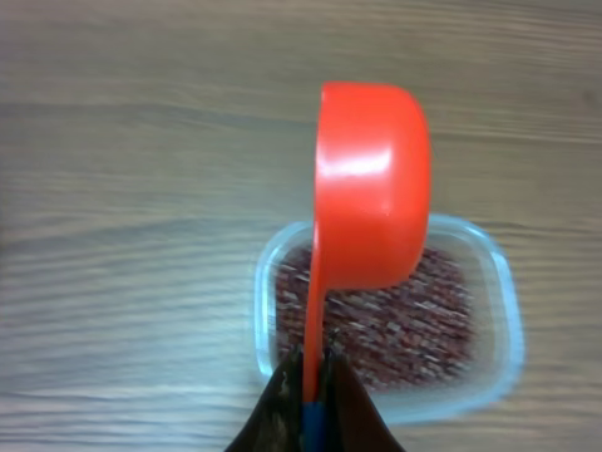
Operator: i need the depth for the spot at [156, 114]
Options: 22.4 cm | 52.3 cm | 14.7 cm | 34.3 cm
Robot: 34.3 cm
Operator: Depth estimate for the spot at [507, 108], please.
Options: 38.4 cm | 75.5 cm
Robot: 38.4 cm
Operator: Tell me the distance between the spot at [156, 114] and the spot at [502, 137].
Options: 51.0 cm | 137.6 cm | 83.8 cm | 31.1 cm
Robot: 31.1 cm
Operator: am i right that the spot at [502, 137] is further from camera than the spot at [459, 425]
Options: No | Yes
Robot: Yes
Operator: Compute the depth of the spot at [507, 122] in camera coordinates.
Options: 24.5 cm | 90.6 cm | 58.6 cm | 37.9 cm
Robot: 37.9 cm
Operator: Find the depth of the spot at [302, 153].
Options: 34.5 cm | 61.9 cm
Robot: 34.5 cm
